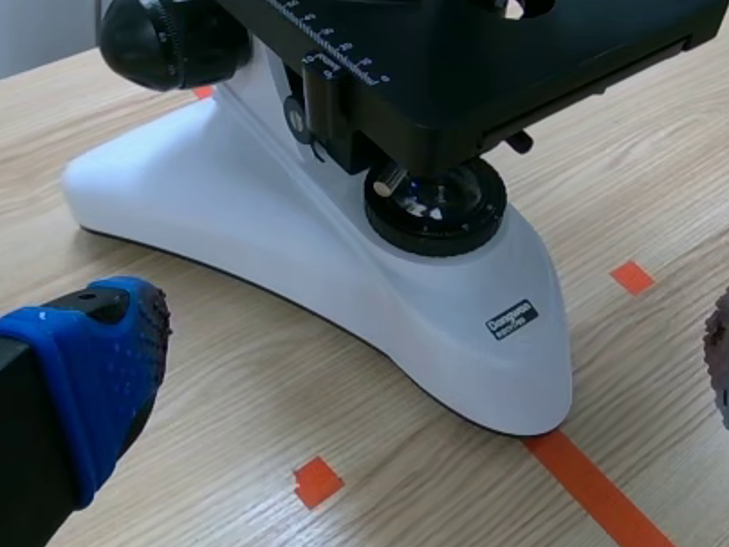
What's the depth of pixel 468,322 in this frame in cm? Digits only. 30.9
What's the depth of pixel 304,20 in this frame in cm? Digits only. 24.2
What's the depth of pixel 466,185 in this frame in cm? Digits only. 31.8
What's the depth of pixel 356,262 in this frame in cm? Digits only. 33.2
